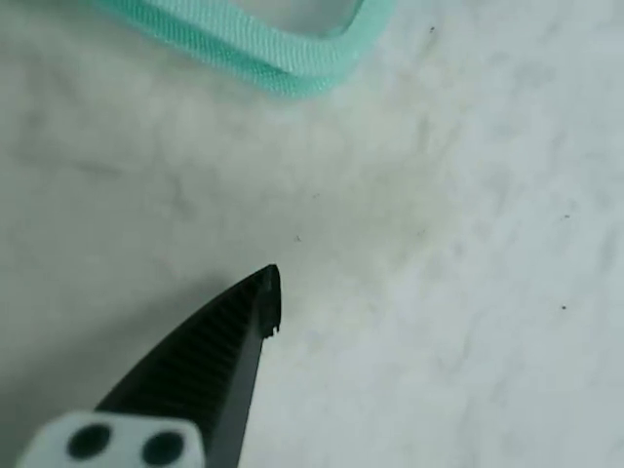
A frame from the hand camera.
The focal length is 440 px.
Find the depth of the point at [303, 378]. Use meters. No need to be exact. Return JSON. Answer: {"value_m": 0.13}
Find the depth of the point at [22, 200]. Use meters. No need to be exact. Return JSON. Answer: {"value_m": 0.11}
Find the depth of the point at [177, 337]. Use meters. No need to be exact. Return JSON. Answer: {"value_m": 0.10}
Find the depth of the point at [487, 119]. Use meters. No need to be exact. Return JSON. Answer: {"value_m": 0.15}
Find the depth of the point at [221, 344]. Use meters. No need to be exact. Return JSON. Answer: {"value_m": 0.10}
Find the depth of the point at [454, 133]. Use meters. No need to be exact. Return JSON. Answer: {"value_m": 0.14}
